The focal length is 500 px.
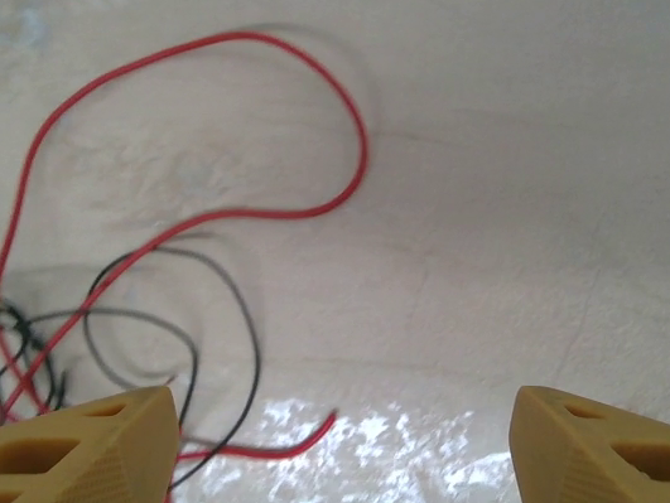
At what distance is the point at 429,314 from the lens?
19.5 centimetres

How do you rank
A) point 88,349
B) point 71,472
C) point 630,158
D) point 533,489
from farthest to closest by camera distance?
point 88,349
point 630,158
point 533,489
point 71,472

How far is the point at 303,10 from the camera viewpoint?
0.661ft

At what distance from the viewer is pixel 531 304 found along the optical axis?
18.8 cm

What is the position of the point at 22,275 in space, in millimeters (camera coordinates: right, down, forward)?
(-144, 11, 229)

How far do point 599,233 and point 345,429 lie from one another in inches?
4.88

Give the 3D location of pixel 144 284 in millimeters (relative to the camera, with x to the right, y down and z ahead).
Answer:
(-83, 14, 218)

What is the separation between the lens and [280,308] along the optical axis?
8.12 inches

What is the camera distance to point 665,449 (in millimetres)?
71

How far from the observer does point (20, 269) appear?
229mm

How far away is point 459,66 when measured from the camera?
0.191m

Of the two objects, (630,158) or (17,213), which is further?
(17,213)

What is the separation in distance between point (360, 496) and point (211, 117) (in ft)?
0.549

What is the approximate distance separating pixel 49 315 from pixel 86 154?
75 mm

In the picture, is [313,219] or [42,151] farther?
[42,151]

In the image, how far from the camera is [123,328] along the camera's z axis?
0.722 ft

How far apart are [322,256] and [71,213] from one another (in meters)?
0.117

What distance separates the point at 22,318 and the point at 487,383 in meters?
0.206

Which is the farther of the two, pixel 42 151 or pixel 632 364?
pixel 42 151

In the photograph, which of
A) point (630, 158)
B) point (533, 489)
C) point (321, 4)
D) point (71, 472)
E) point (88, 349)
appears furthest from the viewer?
point (88, 349)

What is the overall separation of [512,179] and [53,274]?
203 mm

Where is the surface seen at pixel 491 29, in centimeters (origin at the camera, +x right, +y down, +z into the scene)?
(6.1, -8.6, 18.8)

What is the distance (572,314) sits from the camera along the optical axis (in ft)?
0.607
